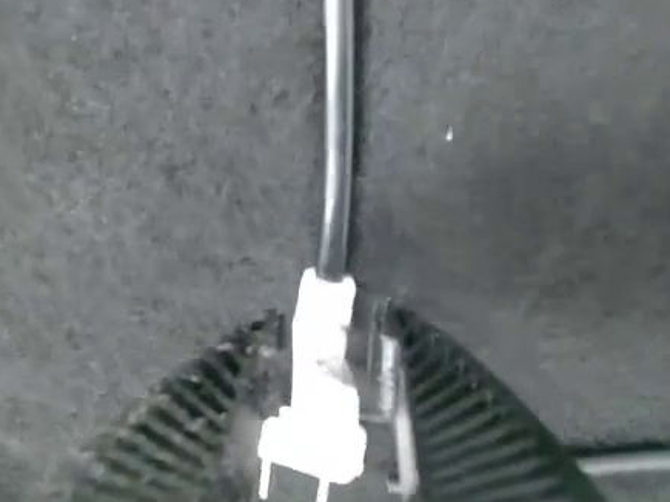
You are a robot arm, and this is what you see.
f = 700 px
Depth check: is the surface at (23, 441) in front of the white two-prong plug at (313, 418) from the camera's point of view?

no

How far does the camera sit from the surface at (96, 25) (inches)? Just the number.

4.2

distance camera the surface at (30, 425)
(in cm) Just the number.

15.5

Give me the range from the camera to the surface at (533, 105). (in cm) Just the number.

10.9

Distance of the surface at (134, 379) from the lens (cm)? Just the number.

14.6

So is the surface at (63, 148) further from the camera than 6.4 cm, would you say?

yes

